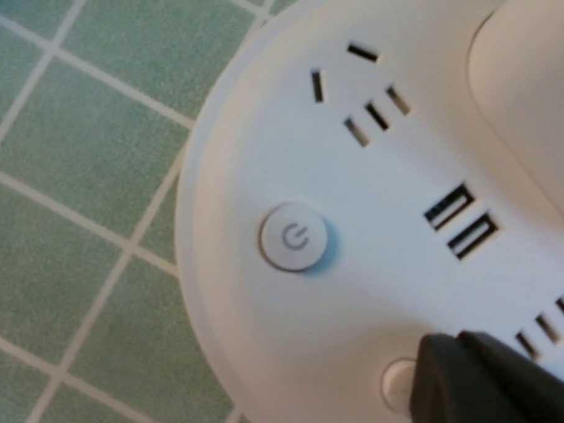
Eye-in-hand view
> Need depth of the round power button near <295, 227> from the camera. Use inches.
4.7 in
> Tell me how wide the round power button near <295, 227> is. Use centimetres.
1.4 cm
